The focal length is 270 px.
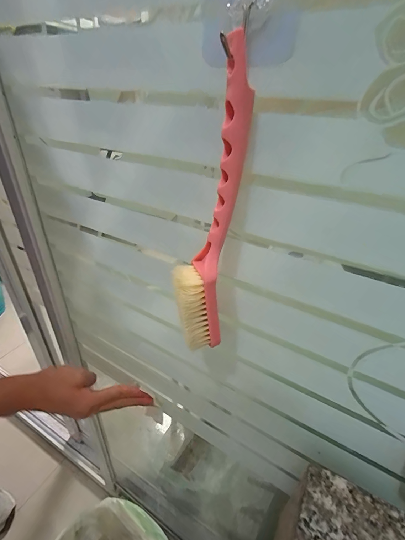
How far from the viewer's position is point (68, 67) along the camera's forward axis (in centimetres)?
21.9

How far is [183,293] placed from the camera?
20.1 cm

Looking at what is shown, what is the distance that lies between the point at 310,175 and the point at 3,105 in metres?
0.311

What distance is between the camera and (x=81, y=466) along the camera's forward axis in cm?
87.3

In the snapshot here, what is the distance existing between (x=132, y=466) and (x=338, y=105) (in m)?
0.973

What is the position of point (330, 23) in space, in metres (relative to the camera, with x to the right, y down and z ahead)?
(0.058, -0.112, 0.124)

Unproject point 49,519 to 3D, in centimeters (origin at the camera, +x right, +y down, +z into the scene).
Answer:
(-45.0, 73.2, 79.6)

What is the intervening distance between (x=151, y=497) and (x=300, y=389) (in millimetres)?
800

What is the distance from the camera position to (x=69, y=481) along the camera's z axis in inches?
34.62

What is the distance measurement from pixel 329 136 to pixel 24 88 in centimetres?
27.5

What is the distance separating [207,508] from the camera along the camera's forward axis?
0.738 meters

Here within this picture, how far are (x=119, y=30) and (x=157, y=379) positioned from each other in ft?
1.216

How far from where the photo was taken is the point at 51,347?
66.8 centimetres

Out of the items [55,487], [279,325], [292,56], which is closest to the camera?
[292,56]

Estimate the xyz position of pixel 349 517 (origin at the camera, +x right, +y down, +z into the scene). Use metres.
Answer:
(0.100, 0.169, 0.185)

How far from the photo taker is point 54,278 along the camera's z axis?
0.389 metres

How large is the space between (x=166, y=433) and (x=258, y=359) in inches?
30.14

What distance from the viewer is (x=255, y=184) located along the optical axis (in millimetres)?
181

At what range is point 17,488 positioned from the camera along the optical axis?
83.6cm

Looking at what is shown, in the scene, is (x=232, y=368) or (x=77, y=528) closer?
(x=232, y=368)

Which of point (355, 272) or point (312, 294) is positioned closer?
point (355, 272)

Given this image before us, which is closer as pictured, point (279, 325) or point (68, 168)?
point (279, 325)

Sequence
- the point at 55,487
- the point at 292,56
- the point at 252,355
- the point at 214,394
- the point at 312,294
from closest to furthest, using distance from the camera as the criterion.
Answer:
the point at 292,56
the point at 312,294
the point at 252,355
the point at 214,394
the point at 55,487
